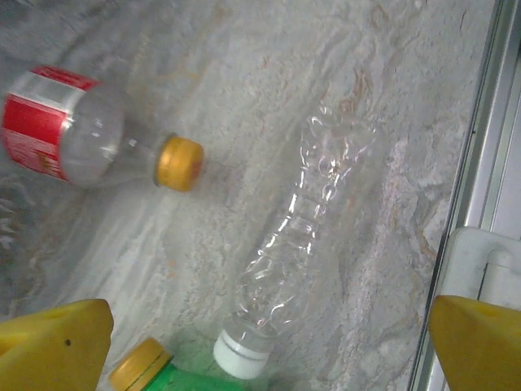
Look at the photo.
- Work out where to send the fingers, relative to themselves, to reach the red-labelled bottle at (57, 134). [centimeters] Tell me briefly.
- The move is 10.4 centimeters to the left, 3.2 centimeters up and 8.3 centimeters forward.
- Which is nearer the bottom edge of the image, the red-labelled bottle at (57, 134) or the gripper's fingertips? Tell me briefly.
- The gripper's fingertips are closer to the bottom edge than the red-labelled bottle at (57, 134).
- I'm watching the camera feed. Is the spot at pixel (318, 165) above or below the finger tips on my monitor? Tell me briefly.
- The spot at pixel (318, 165) appears above the finger tips in the image.
